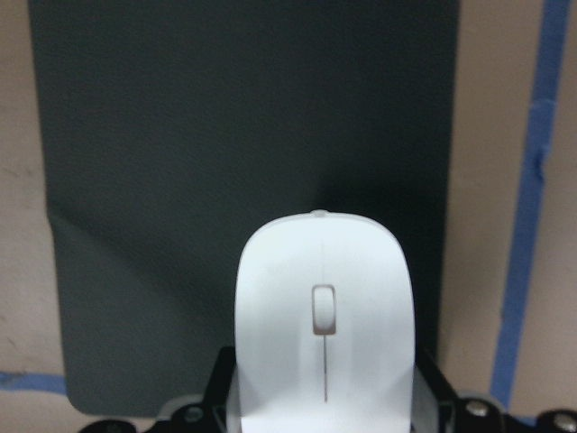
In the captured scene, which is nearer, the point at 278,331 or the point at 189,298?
the point at 278,331

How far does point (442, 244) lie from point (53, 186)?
0.537 ft

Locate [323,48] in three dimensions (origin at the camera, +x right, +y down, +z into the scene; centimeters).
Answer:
(1.1, -6.4, 16.0)

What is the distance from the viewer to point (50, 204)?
0.575 feet

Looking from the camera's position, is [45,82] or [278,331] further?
[45,82]

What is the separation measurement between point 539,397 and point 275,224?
0.147 meters

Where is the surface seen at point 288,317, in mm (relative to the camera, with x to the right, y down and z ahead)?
(-2, 34, 136)

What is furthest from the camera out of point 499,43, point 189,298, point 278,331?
point 189,298

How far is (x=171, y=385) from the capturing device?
0.616ft

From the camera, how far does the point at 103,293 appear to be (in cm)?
18.1

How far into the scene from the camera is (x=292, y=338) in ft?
0.446

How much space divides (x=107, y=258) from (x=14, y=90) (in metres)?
0.077

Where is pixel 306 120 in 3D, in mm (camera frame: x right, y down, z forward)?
(5, -37, 164)

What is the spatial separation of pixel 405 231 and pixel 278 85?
7.8 centimetres

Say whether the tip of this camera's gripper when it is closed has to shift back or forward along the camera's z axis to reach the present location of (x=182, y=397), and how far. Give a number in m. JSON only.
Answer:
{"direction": "forward", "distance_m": 0.029}

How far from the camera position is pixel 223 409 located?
118 mm

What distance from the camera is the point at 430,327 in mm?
179

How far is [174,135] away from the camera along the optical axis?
0.167 metres

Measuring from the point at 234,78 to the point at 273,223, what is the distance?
0.063 m

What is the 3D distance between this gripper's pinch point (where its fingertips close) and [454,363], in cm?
6.4

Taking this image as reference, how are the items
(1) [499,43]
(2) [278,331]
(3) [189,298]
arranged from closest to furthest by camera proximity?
1. (2) [278,331]
2. (1) [499,43]
3. (3) [189,298]

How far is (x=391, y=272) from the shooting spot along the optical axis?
13.7 cm

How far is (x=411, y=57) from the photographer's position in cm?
16.0

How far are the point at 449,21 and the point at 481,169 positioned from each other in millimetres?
58

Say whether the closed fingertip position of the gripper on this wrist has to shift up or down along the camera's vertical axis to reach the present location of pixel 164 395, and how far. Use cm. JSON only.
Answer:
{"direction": "down", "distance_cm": 2.2}

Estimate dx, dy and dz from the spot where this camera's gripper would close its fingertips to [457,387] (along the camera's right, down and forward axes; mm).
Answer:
(62, 17, 24)
